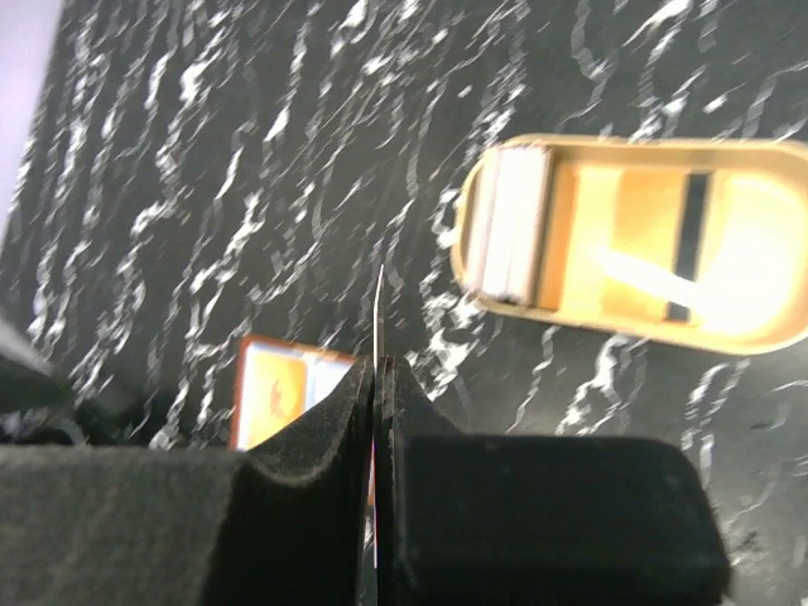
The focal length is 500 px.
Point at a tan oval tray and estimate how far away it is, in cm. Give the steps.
Location: (604, 274)
Edges: (642, 335), (647, 143)
Span in pixels = √((647 − 642)² + (335 − 143)²) = 192 px
True span ≈ 10.5 cm
Distance = focal length × true span ÷ span in pixels = 500 × 10.5 ÷ 192 = 27.3 cm
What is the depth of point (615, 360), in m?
0.30
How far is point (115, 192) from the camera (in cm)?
52.6
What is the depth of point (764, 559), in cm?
26.7
